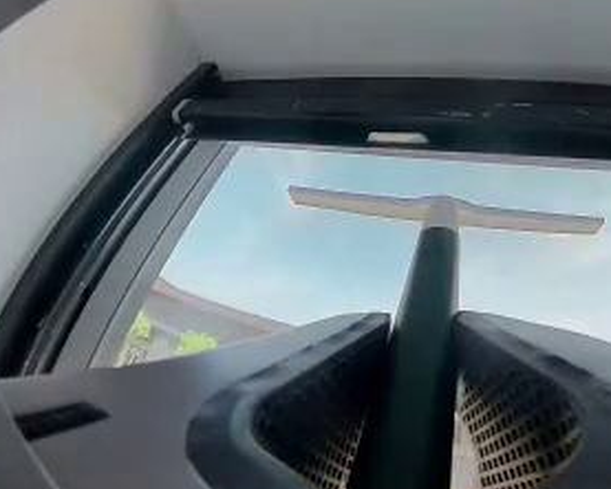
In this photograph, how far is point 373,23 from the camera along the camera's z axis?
41.7 cm

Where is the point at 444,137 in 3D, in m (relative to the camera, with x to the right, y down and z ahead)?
(0.167, -0.129, 0.369)

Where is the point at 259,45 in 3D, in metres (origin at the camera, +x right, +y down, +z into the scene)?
(-0.104, -0.350, 0.552)

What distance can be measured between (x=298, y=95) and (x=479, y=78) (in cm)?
30.9

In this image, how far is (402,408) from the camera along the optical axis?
3.68 inches

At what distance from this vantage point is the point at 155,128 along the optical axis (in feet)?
1.895

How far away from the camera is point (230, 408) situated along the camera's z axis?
2.71 inches

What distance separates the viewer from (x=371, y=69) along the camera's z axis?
0.495 metres

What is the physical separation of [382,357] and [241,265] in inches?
16.53

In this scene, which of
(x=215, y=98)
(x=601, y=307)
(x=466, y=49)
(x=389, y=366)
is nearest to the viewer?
(x=389, y=366)

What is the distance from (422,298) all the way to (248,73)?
64.6 centimetres

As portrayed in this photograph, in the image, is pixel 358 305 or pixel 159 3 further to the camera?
pixel 159 3

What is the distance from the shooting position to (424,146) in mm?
387

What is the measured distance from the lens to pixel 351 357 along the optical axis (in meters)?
0.095

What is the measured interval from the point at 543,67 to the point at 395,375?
49.2cm

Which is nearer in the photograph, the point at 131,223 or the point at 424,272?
the point at 424,272

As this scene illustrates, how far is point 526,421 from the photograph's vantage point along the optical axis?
2.74 inches

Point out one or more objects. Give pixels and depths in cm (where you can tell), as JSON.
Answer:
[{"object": "squeegee", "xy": [437, 219], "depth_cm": 14.5}, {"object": "glass", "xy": [607, 267]}]
